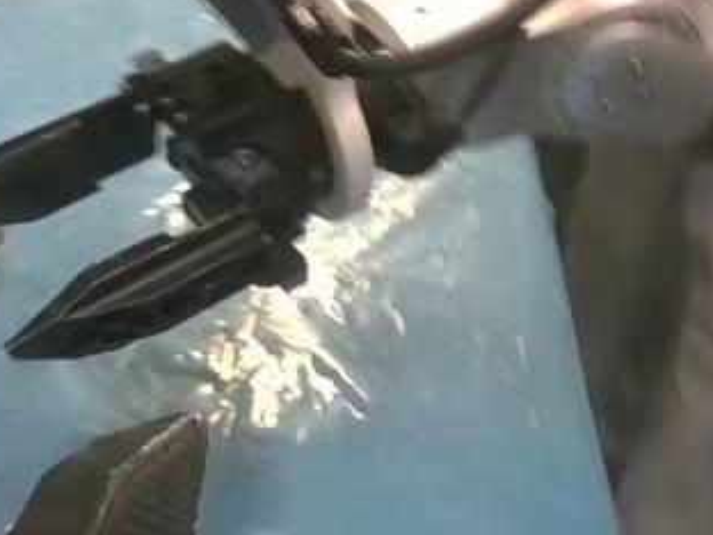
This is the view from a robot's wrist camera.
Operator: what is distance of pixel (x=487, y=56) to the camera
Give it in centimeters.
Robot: 27.6 cm
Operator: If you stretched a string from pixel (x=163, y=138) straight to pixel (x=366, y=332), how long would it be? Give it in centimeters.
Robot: 11.8 cm
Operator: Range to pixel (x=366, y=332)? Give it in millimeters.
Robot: 356 mm
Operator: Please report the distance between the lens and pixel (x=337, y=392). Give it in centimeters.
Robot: 32.3 cm
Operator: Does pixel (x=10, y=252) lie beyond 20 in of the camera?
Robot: no
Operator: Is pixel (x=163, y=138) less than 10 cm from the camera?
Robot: no
